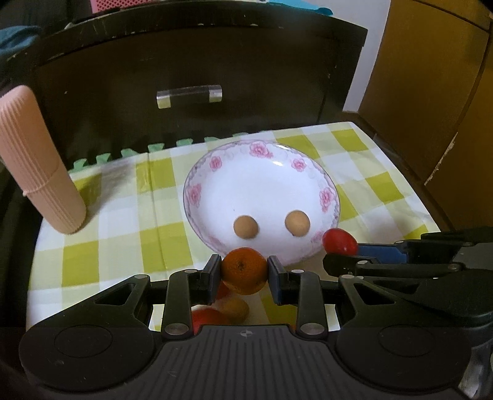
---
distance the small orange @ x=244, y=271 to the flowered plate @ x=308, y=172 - 0.201 meters
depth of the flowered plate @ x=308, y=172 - 0.299 meters
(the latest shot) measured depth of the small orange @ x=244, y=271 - 0.138 meters
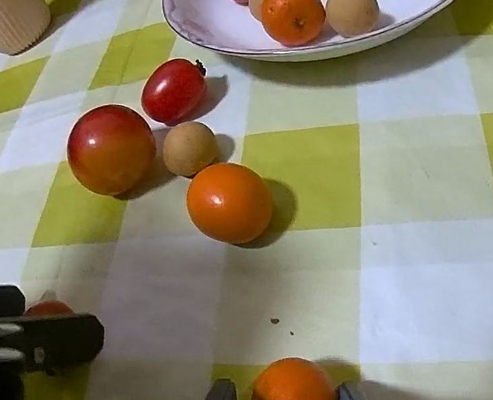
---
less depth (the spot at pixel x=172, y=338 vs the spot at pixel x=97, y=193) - The spot at pixel x=172, y=338
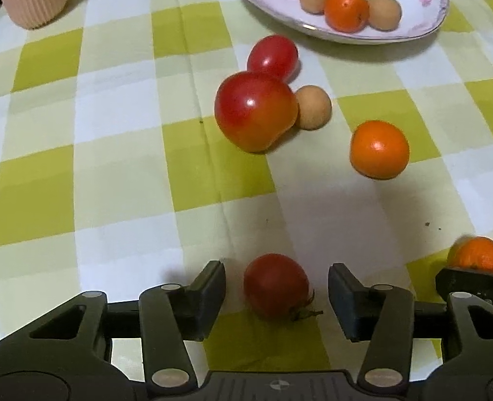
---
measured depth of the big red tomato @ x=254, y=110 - 0.172 meters
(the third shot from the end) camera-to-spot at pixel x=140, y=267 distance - 0.226 meters
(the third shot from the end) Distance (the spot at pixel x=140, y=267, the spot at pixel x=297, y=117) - 0.337 meters
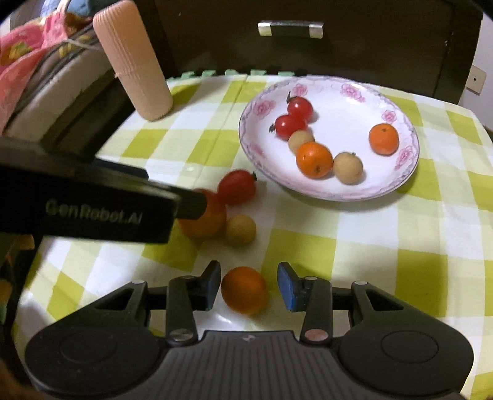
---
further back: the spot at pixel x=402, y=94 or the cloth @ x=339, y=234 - The spot at pixel x=402, y=94
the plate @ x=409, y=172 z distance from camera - 0.156 meters
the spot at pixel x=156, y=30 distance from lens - 0.288 meters
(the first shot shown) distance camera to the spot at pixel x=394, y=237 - 0.273 meters
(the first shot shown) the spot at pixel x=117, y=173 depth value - 0.297 meters
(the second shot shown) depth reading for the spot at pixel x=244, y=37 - 0.273 meters
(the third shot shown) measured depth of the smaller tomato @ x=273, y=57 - 0.203 meters
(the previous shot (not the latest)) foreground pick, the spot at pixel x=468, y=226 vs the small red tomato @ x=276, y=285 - The small red tomato @ x=276, y=285
